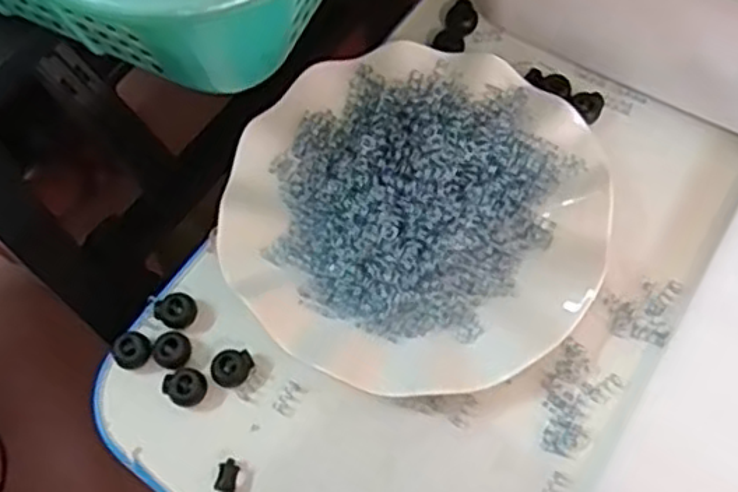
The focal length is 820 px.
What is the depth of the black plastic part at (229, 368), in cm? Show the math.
Edge pixels: (210, 366), (254, 365)
Actual size ≈ 2.1 cm
Size in the image = √((254 − 210)² + (366 − 365)²) = 44 px
Depth = focal length × actual size / size in the image = 820 × 2.1 / 44 = 39.1 cm
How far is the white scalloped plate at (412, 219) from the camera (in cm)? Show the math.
Edge pixels: (217, 219), (612, 219)
Actual size ≈ 19.5 cm
Size in the image = 612 − 217 = 395 px
Depth = focal length × actual size / size in the image = 820 × 19.5 / 395 = 40.5 cm
